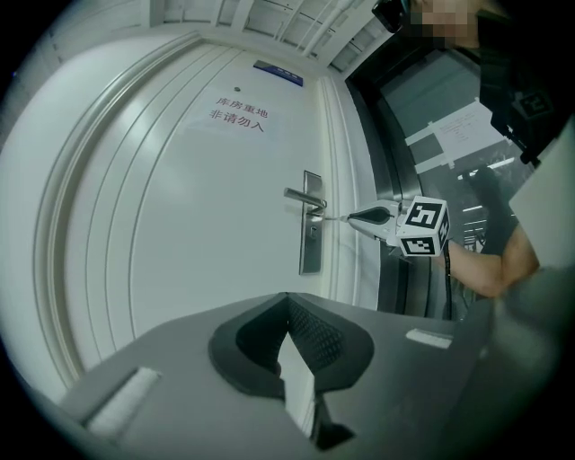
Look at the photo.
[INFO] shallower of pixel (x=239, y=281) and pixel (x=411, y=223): Pixel (x=411, y=223)
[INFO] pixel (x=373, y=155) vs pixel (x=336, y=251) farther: Pixel (x=373, y=155)
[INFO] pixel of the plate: (x=311, y=235)
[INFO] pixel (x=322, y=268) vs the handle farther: Pixel (x=322, y=268)
